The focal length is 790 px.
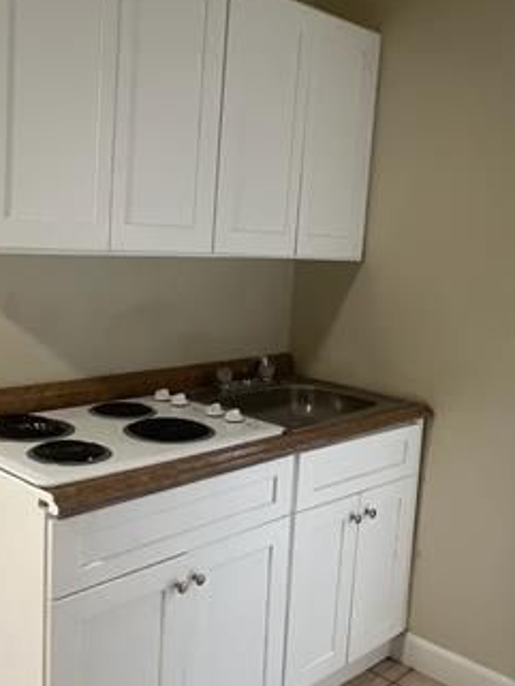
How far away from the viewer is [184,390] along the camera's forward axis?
2656mm

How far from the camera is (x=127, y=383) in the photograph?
2.47 m

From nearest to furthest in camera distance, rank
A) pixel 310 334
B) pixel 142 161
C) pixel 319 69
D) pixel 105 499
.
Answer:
1. pixel 105 499
2. pixel 142 161
3. pixel 319 69
4. pixel 310 334

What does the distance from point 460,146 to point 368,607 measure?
4.98 feet

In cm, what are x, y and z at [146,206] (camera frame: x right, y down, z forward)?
(-29, -35, 204)

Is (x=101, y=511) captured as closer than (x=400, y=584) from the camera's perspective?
Yes

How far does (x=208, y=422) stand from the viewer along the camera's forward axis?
225 cm

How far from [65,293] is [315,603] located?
3.85 ft

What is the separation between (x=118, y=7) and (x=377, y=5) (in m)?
1.16

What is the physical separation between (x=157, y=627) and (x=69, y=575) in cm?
32

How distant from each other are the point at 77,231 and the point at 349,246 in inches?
44.8

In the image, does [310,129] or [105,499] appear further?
[310,129]

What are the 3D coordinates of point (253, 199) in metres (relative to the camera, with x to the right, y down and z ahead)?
(-0.01, -0.42, 2.35)

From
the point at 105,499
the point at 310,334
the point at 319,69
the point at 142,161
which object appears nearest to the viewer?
the point at 105,499

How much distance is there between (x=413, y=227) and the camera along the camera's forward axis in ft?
8.79

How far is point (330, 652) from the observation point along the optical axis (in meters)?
2.45

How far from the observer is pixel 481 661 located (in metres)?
2.60

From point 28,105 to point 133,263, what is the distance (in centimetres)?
77

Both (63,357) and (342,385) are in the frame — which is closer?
(63,357)

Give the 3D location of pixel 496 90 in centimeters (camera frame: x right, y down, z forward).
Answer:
(73, -77, 245)

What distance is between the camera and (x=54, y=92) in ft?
5.90

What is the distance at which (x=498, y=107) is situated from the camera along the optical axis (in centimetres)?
245

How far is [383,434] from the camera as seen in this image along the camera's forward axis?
2494 mm
